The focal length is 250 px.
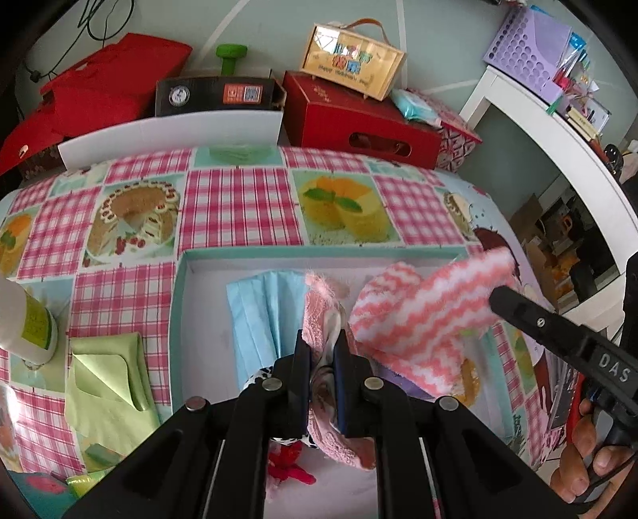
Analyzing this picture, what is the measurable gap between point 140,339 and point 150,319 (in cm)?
2.0

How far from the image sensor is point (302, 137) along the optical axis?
0.368 meters

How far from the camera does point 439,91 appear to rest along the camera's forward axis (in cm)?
53.5

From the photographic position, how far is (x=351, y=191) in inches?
11.54

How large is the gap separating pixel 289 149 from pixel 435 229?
230 mm

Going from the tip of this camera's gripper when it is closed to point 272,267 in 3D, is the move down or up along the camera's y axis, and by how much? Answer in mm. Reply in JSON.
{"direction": "up", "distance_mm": 41}

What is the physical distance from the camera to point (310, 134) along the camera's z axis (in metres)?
0.369

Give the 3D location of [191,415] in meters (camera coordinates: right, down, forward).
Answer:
(-0.040, 0.044, 0.061)

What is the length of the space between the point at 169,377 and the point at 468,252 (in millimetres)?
373

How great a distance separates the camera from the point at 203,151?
263mm

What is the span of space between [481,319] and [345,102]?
0.435 m

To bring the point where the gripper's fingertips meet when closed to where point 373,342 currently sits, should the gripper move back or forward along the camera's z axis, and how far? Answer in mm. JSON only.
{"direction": "forward", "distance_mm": 36}

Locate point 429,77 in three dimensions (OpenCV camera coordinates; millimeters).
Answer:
(331, -585, 494)

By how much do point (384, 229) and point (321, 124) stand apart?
0.760 feet

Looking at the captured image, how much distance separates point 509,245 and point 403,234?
25.7 centimetres

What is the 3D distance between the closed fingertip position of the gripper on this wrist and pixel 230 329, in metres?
0.080

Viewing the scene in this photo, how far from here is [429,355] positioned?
15.8cm

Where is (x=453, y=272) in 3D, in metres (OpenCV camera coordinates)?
(0.083, -0.001, 0.133)

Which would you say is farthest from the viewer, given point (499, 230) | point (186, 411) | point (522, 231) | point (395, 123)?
point (522, 231)

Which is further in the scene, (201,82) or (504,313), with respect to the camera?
(201,82)

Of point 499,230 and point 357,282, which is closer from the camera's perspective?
point 357,282

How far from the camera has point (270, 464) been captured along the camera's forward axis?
4.65 inches

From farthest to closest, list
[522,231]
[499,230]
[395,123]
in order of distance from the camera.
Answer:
[522,231] > [395,123] > [499,230]

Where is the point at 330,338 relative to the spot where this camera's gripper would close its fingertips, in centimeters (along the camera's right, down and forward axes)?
(0.6, -0.5, -2.0)

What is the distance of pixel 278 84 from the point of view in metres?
0.285

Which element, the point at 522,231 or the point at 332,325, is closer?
the point at 332,325

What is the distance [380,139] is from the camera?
415mm
